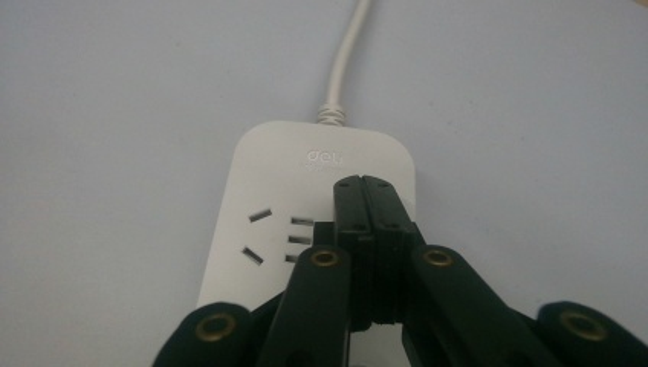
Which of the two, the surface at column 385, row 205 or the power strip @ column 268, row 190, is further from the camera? the power strip @ column 268, row 190
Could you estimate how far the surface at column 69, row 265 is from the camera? 13.3 centimetres
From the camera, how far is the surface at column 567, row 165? 17.0 centimetres
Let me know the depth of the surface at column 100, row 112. 16.3 centimetres
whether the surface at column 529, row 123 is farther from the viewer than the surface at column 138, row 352 yes
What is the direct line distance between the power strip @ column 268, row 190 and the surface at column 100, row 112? 10.6 centimetres
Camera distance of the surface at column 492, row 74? 19.2 centimetres
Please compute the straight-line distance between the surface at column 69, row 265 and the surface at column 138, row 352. 4.6 centimetres
